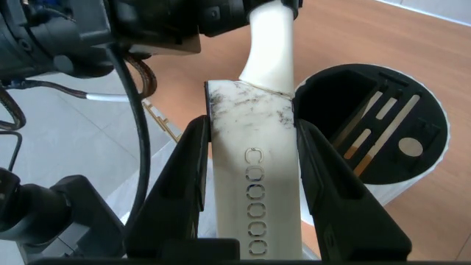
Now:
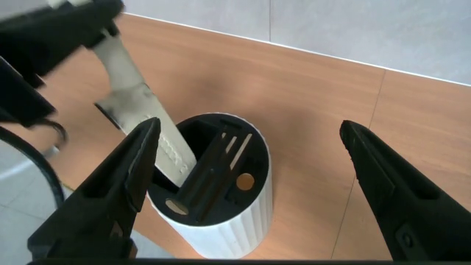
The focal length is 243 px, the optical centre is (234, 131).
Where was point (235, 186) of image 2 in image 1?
[398, 149]
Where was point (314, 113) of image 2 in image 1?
[454, 93]
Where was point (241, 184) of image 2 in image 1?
[404, 148]
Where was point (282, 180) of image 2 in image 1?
hidden
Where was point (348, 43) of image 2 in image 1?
out of view
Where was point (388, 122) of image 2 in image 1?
out of view
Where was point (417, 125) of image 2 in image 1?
out of view
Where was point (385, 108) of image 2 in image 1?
out of view
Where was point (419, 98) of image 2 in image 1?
out of view
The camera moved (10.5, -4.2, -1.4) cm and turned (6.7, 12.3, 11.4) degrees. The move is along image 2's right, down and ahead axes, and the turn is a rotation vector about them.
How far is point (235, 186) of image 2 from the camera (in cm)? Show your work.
Match in image 1: (398, 149)
Lens distortion: small
Corrected for the turn = (398, 149) rotated by (-6.7, -12.3, -11.4) degrees = (335, 149)
Disparity in x = 335 - 235 = 100 px
Pixels from centre = 335 - 234 = 101 px
Depth = (focal length * move right - pixels from centre * move ahead) / disparity = (243 * 10.5 - 101 * (-1.4)) / 100 = (2551.5 - (-141.4)) / 100 = 2692.9 / 100 = 26.9 cm
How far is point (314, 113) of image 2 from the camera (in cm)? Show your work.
Match in image 1: (454, 93)
Lens distortion: small
Corrected for the turn = (454, 93) rotated by (-6.7, -12.3, -11.4) degrees = (364, 94)
Disparity in x = 364 - 314 = 50 px
Pixels from centre = 364 - 234 = 130 px
Depth = (focal length * move right - pixels from centre * move ahead) / disparity = (243 * 10.5 - 130 * (-1.4)) / 50 = (2551.5 - (-182)) / 50 = 2733.5 / 50 = 54.7 cm
